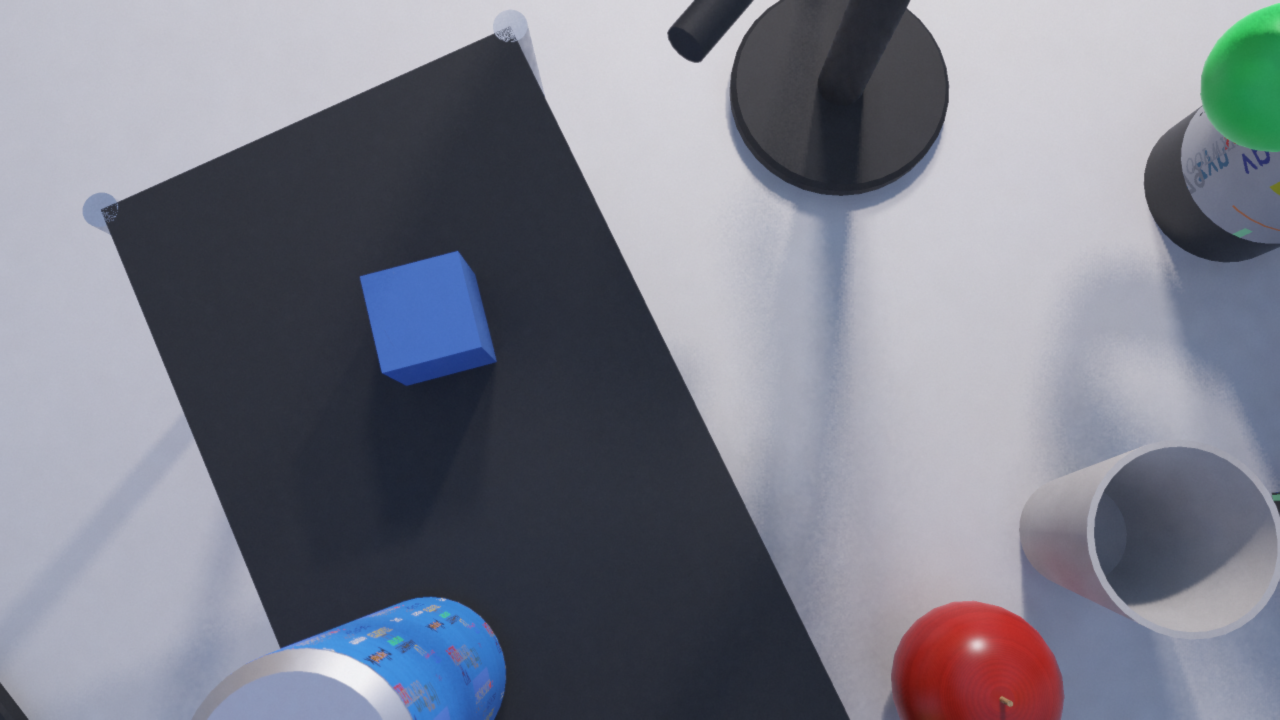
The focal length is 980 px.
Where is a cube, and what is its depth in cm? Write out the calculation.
Position in the image: (427, 319)
Edge pixels: (373, 333), (482, 305)
Size in the image = √((482 - 373)² + (333 - 305)²) = 113 px
Physical size ≈ 3.7 cm
Distance from the camera = focal length × physical size / size in the image = 980 × 3.7 / 113 = 32.1 cm
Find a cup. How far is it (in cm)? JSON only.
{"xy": [1160, 538], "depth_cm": 50.0}
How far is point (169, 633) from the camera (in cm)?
52.8
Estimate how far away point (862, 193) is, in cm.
55.9
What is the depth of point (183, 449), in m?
0.542
